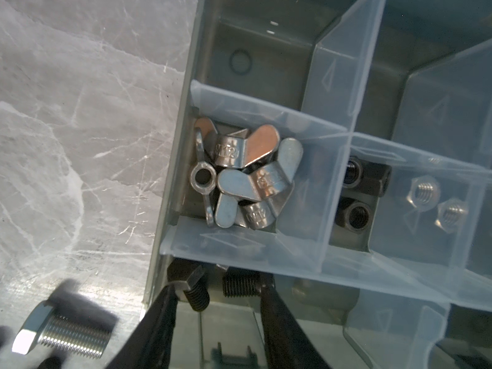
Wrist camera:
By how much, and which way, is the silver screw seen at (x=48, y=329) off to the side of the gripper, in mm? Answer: Left 104 mm.
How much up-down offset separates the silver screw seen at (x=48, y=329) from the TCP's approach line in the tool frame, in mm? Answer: Down 49 mm.
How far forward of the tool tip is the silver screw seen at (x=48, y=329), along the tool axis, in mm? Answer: 15 mm.
